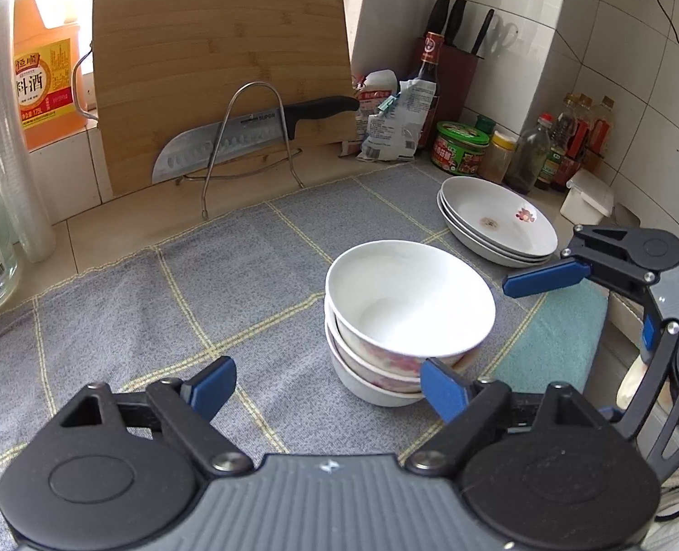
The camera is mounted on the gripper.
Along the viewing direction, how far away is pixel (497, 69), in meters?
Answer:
0.544 meters
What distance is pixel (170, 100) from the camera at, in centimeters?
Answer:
29.4 centimeters
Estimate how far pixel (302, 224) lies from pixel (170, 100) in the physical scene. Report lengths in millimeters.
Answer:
211 millimeters
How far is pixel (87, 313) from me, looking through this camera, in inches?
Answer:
9.6 inches
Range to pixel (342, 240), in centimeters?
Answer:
38.3 centimeters
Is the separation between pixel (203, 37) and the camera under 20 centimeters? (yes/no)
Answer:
no
